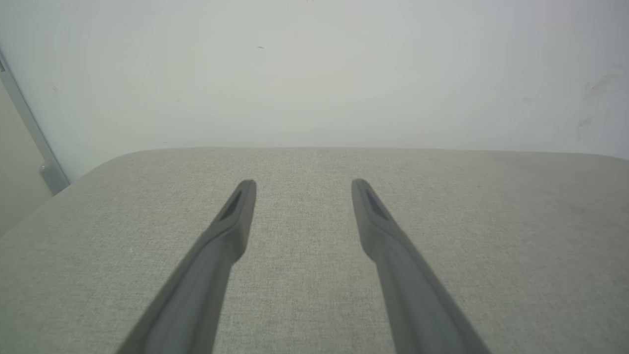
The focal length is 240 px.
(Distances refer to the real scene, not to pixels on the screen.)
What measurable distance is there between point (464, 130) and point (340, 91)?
350 millimetres

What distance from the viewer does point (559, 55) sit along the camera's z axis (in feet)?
1.75

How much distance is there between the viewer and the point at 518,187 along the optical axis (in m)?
0.34

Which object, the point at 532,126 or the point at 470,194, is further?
the point at 532,126

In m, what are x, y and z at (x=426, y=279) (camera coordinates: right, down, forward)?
(0.028, 0.026, 0.062)

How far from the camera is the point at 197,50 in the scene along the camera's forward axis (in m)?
0.53

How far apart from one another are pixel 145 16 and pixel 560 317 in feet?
2.58

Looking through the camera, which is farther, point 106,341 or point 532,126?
point 532,126

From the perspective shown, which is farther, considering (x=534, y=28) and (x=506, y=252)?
(x=534, y=28)

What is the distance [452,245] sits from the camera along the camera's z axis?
0.25 m

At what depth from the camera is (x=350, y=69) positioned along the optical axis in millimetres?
547

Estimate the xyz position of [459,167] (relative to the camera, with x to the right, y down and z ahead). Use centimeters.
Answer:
(23.6, -1.7, 39.5)

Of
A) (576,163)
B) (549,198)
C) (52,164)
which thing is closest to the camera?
(549,198)

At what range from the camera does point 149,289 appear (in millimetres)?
210

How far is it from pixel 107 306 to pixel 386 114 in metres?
0.60

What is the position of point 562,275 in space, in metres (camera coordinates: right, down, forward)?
(0.237, 0.094, 0.224)

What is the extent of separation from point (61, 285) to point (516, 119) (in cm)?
89.8

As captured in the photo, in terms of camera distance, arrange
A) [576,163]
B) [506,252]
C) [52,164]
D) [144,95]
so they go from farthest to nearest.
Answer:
1. [52,164]
2. [144,95]
3. [576,163]
4. [506,252]

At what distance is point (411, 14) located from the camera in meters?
0.49

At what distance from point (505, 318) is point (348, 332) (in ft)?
0.42

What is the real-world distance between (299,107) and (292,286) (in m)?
0.46

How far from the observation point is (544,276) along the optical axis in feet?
0.73

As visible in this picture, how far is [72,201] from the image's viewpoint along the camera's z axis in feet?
1.05
